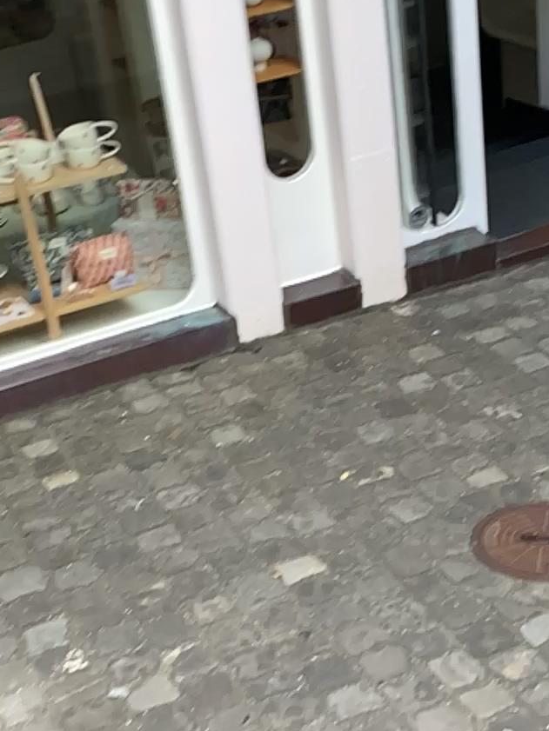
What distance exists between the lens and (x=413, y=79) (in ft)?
13.2

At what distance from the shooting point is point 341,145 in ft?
12.5

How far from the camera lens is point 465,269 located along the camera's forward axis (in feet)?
13.8

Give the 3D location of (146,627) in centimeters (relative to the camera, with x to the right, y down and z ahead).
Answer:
(-25, 52, 276)

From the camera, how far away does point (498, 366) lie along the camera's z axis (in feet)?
12.0

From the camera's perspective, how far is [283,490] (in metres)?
3.21

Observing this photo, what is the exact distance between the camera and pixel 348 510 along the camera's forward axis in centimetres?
310

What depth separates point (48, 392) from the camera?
372 centimetres

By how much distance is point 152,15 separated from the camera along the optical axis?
3.49 meters

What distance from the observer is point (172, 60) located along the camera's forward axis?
11.6 feet

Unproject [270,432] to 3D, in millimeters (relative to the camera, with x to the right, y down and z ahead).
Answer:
(-10, 166, 3468)
